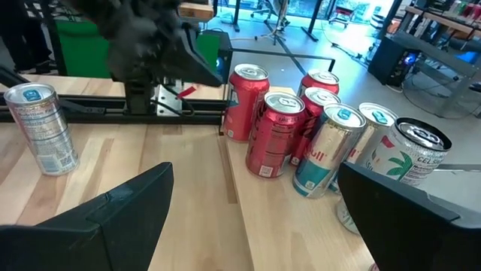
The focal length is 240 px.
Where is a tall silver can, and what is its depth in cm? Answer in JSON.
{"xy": [31, 98], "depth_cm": 30.5}
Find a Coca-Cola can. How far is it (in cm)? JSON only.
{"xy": [279, 115], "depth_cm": 30.5}
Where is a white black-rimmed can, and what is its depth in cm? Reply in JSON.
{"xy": [409, 153], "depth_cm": 23.5}
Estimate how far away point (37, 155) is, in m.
0.34
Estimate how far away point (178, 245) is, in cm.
32.1
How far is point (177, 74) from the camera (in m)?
0.29
